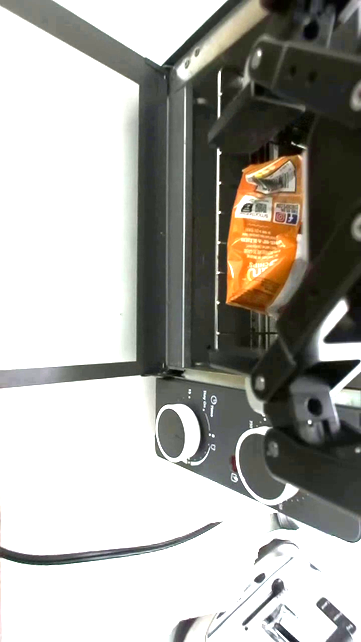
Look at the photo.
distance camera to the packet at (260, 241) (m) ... 0.29
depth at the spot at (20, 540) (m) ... 0.29
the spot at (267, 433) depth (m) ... 0.11
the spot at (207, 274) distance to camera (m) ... 0.33
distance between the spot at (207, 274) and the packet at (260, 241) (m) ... 0.06
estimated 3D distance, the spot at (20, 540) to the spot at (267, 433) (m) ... 0.28
